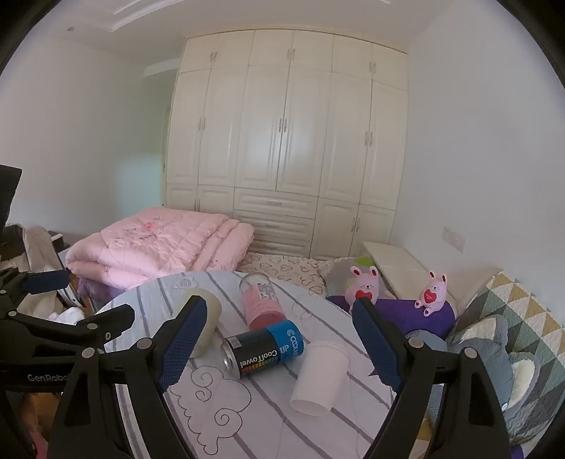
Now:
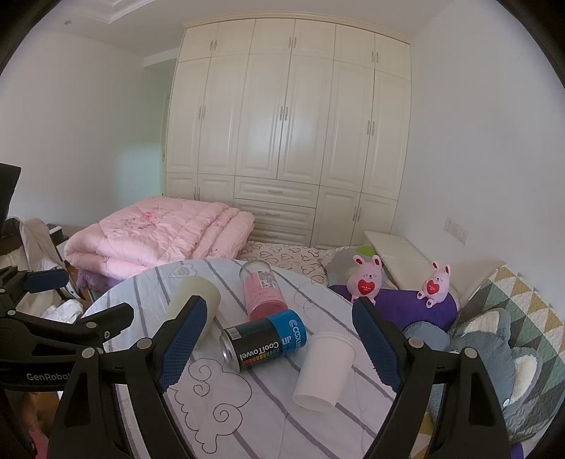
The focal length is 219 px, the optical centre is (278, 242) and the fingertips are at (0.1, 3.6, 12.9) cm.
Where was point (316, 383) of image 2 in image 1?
[312, 389]
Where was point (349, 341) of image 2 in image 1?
[344, 350]
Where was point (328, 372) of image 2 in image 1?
[324, 378]
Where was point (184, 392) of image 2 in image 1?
[187, 397]
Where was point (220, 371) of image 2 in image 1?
[221, 378]
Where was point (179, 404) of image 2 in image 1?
[182, 409]
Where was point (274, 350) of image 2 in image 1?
[272, 358]
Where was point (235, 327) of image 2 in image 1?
[235, 336]
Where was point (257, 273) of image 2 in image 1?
[256, 285]
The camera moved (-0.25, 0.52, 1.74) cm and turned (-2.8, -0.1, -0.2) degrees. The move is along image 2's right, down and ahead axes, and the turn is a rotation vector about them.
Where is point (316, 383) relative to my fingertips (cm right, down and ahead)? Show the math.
Same point in image 1: (312, 389)
Lens distortion: too large to triangulate
Depth by eye ≈ 20.6 cm
Right of the camera ≈ 4.3 cm
Down from the camera ≈ 15.9 cm
From the fingertips = (right, down, depth) - fingertips = (4.3, 15.9, 20.6) - (0.1, 3.6, 12.9) = (4.2, 12.3, 7.7) cm
Between the fingers? no
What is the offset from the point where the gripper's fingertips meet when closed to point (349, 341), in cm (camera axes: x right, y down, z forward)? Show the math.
Same point in image 1: (344, 350)
Lens distortion: too large to triangulate
Depth by eye ≈ 25.0 cm
Right of the camera ≈ 9.1 cm
Down from the camera ≈ 12.7 cm
From the fingertips = (right, down, depth) - fingertips = (9.1, 12.7, 25.0) - (0.1, 3.6, 12.9) = (9.0, 9.1, 12.1) cm
Between the fingers? no
